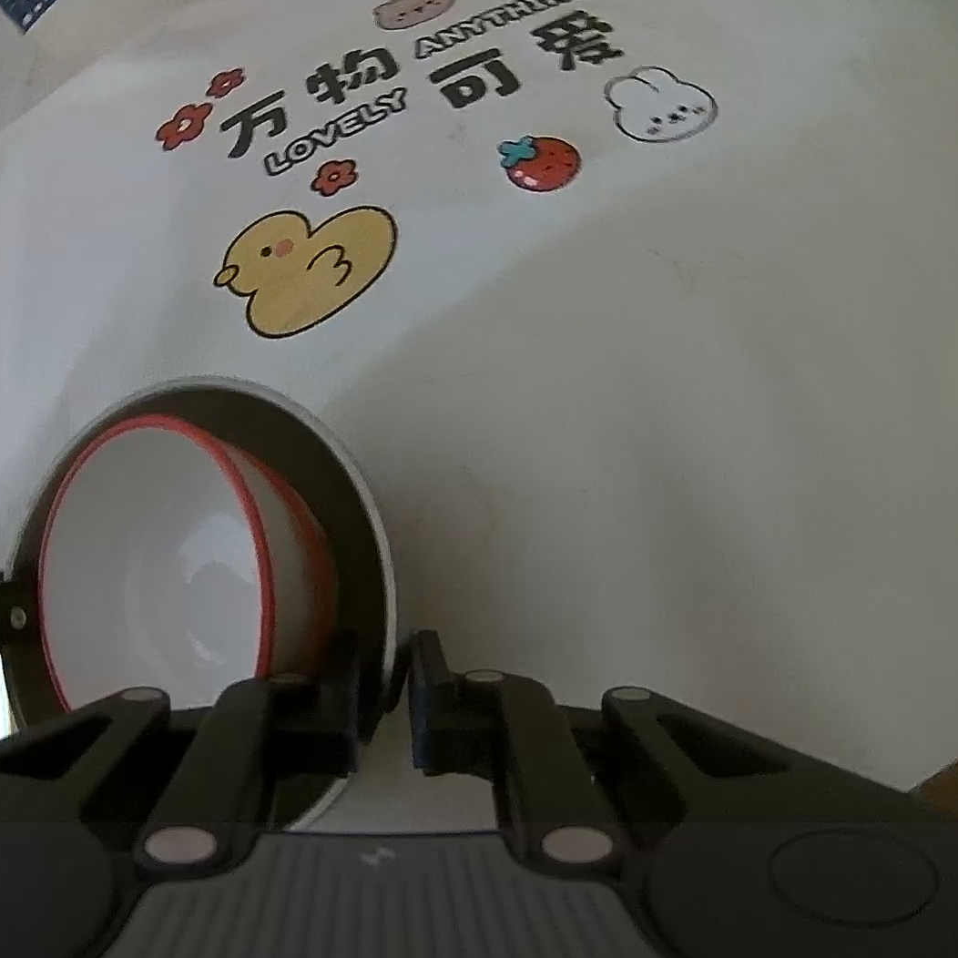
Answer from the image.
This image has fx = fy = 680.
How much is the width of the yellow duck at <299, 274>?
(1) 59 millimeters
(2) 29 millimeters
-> (1) 59 millimeters
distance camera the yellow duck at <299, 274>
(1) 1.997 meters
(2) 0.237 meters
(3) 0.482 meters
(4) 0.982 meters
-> (2) 0.237 meters
